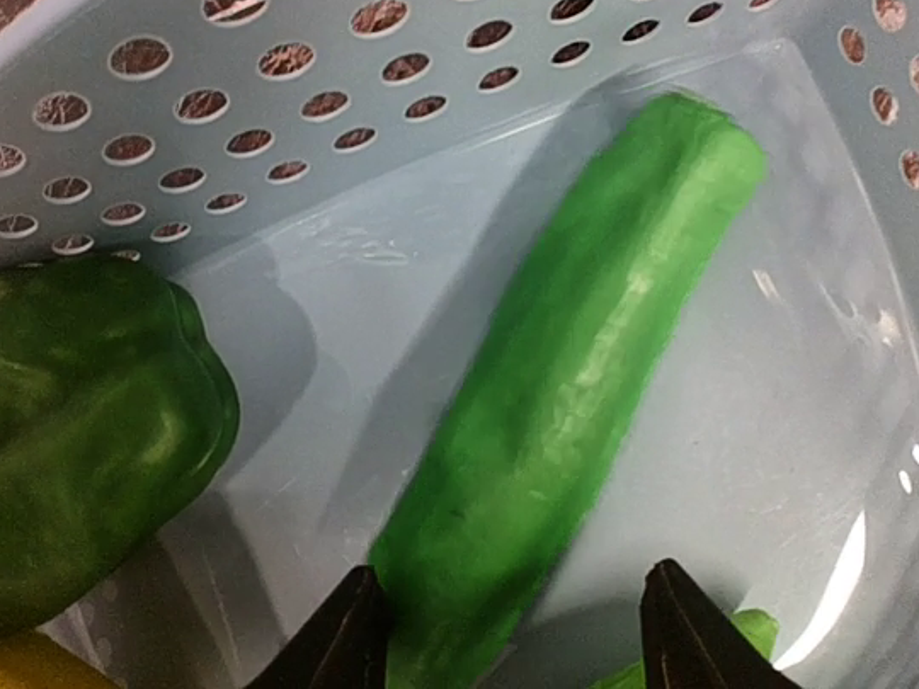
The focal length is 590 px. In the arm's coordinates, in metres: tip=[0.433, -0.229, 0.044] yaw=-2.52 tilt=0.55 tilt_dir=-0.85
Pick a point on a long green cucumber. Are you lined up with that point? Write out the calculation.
Long green cucumber: pixel (511, 475)
Spot straight below the gripper: (516, 592)
Offset right in the picture ≈ 0.000 m
Offset up in the picture ≈ 0.023 m
Picture right, in the arm's axes = (cos(yaw), sin(yaw)) = (cos(-2.52), sin(-2.52)) = (-0.813, -0.582)
Picture up, in the arm's axes = (-sin(yaw), cos(yaw)) = (0.582, -0.813)
Move = offset right * picture right + offset up * picture up = 0.000 * (-0.813, -0.582) + 0.023 * (0.582, -0.813) = (0.013, -0.019) m
Target = tip + move = (0.433, -0.229) + (0.013, -0.019) = (0.446, -0.248) m
Length of the move = sqrt(0.013^2 + (-0.019)^2) = 0.023 m
Lined up (within 0.02 m)? 0.023 >= 0.02, so no
